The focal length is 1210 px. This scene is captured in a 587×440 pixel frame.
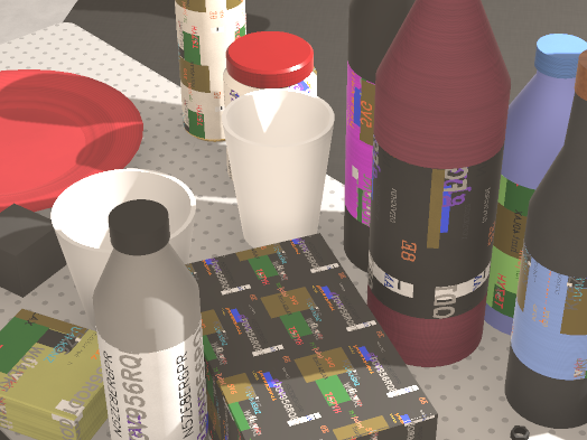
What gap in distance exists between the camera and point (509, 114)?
0.714 meters

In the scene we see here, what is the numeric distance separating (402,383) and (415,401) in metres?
0.015

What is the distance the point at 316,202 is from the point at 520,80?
0.993ft

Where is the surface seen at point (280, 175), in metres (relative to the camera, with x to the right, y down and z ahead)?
(-0.008, -0.030, 0.799)

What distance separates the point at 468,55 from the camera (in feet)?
2.098

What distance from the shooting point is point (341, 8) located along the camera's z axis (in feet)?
3.807

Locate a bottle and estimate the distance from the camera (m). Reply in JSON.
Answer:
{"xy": [150, 346], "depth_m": 0.622}

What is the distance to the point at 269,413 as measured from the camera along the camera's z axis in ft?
2.088

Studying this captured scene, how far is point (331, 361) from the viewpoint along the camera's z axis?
66.8 centimetres

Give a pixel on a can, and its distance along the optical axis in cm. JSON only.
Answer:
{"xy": [206, 40], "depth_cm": 90.8}

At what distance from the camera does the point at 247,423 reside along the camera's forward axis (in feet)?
2.069

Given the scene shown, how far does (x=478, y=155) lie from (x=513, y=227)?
0.083 metres

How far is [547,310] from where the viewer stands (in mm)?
665

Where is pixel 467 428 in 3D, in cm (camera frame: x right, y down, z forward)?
(10.3, 12.3, 71.4)

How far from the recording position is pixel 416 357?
2.468ft

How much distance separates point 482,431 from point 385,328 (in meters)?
0.089
